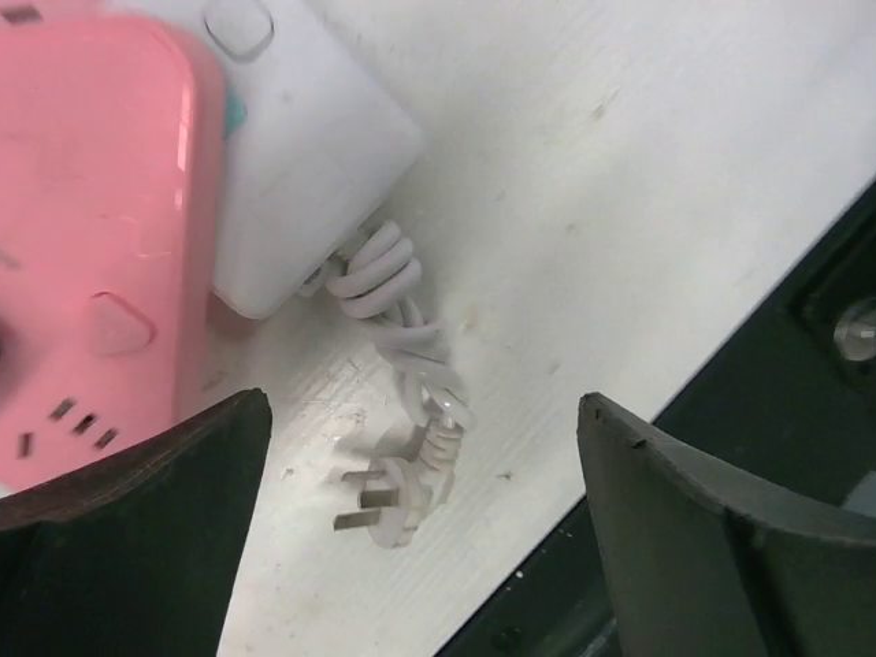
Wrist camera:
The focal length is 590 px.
If a robot asked for the leftmost of the socket at (303, 164) and the pink outlet at (29, 205) picked the socket at (303, 164), did it make a mistake?
Yes
Splitting the image down the middle and listing items per half, on which half's list, right or left, does the pink outlet at (29, 205) appear?
Left
Of the right or left border of the picture, which does the socket at (303, 164) sit nearer to?
Left
